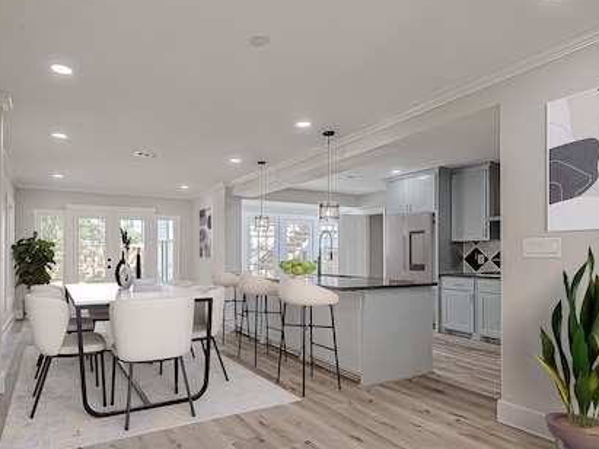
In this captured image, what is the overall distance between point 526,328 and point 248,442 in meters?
2.01

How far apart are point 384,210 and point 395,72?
5.16 metres

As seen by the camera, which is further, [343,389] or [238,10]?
[343,389]

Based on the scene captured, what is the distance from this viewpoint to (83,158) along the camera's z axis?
16.3ft

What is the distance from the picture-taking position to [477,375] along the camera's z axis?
4044 mm

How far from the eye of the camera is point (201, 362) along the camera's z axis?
405cm

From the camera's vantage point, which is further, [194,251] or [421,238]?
[194,251]

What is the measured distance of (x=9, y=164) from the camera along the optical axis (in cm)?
506

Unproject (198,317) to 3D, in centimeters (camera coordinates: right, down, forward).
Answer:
(-106, 97, 387)

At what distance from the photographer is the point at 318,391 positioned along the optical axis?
10.9ft

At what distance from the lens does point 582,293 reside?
8.49 feet

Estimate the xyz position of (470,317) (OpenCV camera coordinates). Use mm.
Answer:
(2299, 1304, 5683)

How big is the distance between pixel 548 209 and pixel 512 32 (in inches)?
43.7

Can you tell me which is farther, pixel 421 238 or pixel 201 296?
pixel 421 238

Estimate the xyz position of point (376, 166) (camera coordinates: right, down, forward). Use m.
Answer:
(1.08, -0.82, 5.97)

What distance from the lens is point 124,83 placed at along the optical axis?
2.90 meters

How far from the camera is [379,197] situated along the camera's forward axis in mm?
8265

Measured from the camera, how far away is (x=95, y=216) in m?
7.47

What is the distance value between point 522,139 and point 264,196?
4779 millimetres

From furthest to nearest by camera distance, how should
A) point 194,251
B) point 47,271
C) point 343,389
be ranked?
point 194,251
point 47,271
point 343,389

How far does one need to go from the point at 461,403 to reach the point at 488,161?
366 cm

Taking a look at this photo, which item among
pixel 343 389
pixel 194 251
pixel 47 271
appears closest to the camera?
pixel 343 389

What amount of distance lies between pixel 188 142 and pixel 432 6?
2969 mm
